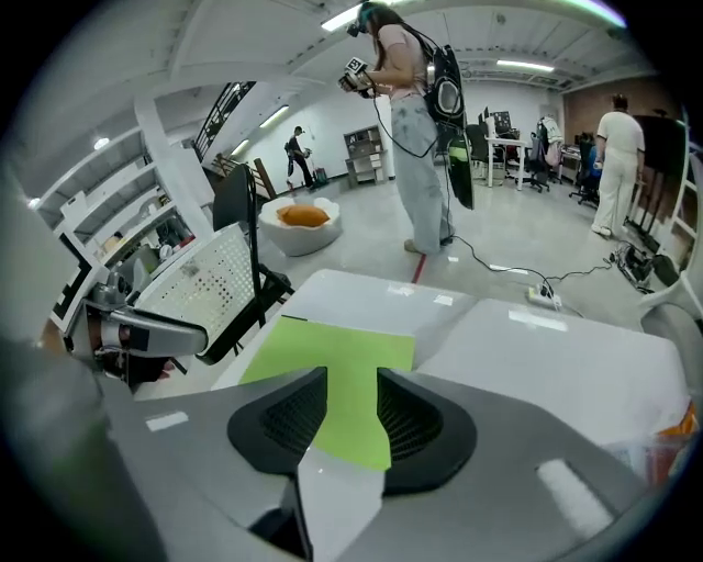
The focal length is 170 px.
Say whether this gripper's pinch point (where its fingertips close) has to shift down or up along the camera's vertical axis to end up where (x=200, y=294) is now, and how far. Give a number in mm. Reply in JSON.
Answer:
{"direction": "up", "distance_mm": 32}

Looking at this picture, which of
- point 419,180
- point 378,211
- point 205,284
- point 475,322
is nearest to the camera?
point 475,322

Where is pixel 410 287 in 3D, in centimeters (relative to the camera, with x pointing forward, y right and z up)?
(31.4, 11.4, -0.2)

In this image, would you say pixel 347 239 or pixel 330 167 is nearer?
pixel 347 239

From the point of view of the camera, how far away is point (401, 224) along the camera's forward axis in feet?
4.981

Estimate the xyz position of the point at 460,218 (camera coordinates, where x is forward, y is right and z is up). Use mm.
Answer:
(1336, 1023, 635)

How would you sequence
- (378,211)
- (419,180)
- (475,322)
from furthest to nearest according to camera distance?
(378,211) → (419,180) → (475,322)

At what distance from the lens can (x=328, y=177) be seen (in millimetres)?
4036

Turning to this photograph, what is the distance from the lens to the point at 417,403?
61 mm

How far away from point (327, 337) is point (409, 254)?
1.042 metres

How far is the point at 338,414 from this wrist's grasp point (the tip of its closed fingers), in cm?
10.2

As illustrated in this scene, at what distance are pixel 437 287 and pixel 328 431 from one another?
86.8 cm

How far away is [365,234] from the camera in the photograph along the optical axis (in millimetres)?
1550

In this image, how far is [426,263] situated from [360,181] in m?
3.664

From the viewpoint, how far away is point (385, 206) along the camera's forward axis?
203.0 centimetres

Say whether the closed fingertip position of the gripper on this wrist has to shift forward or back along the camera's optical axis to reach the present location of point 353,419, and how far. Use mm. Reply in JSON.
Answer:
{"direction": "forward", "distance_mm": 43}

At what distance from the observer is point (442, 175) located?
2.782 meters

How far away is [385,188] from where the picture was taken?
2879 millimetres

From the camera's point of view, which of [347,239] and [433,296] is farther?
[347,239]

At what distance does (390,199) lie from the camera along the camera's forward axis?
7.383ft

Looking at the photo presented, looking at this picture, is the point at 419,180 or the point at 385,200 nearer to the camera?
the point at 419,180

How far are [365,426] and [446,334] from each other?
17.0 cm

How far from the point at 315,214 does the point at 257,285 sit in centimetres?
104.5

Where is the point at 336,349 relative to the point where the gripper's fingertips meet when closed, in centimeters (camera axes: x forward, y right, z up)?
(11.6, -1.4, -3.5)

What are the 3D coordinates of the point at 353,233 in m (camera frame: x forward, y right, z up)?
(1.648, 0.012, 0.542)

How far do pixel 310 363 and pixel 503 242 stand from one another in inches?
57.21

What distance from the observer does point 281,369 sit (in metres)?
0.216
